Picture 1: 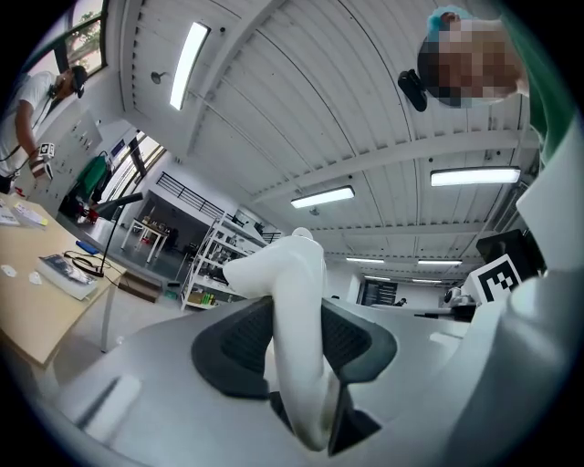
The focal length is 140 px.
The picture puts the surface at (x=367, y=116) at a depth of 1.10 meters.
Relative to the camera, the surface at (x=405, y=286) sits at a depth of 4.66 meters.
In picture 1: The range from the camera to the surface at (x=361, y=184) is 2.01 meters.
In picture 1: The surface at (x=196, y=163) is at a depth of 2.48 meters.
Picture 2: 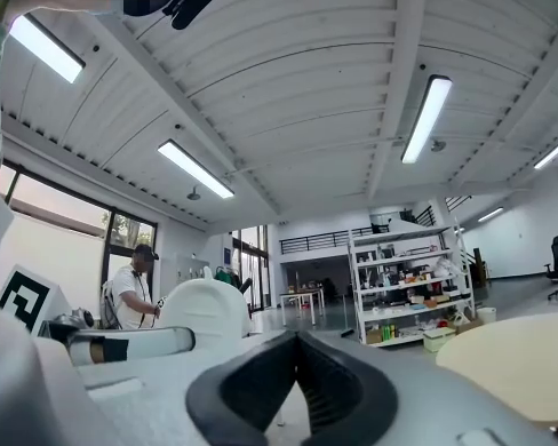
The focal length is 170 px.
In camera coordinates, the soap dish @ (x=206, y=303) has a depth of 0.16 meters.
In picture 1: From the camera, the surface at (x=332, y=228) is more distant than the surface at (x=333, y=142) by 2.18 meters.
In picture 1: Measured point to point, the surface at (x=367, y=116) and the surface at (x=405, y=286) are 6.57 meters apart.
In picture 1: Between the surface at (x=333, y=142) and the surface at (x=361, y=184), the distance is 0.83 meters.
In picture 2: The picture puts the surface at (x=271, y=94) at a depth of 1.48 meters.
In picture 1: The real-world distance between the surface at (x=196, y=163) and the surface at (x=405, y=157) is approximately 3.66 meters.
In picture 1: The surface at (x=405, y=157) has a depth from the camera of 1.14 meters.
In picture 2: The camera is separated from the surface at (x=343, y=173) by 2.68 meters.
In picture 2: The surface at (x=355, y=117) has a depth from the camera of 1.69 meters.
